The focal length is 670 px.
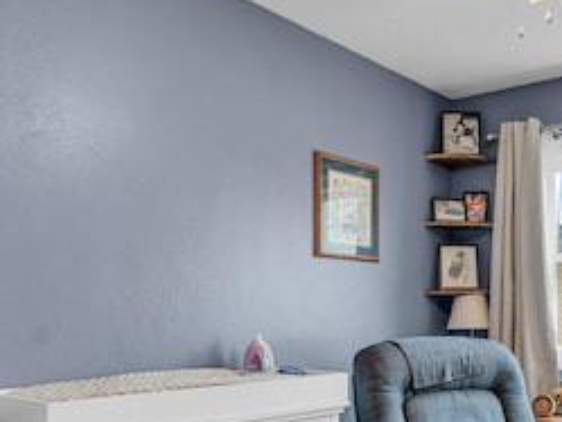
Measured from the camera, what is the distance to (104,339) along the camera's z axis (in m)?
2.44

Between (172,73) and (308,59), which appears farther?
(308,59)

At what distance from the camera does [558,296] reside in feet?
11.2

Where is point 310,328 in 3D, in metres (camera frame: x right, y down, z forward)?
(0.14, 0.53, 3.07)

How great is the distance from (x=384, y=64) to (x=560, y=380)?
1.88 meters

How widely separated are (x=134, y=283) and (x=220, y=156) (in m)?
0.62

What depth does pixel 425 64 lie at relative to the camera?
3.54 m

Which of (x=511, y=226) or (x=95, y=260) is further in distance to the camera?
(x=511, y=226)

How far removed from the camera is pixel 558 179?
11.4ft

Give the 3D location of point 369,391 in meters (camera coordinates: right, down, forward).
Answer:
(0.33, 0.68, 2.48)

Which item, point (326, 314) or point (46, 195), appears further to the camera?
point (326, 314)

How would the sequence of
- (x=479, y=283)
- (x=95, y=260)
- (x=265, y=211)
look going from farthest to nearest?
(x=479, y=283), (x=265, y=211), (x=95, y=260)

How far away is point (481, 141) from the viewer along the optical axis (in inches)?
149

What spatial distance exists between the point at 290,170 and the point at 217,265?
580 millimetres

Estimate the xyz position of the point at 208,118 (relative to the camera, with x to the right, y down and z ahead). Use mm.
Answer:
(-248, -340, 2841)

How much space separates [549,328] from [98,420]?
2276 mm

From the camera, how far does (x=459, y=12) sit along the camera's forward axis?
2915mm

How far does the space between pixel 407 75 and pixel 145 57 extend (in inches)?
60.8

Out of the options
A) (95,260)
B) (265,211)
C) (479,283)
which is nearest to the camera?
(95,260)

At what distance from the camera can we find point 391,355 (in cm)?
258

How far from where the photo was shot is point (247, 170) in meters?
2.94

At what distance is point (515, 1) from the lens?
277 centimetres

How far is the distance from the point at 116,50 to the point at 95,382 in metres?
1.12
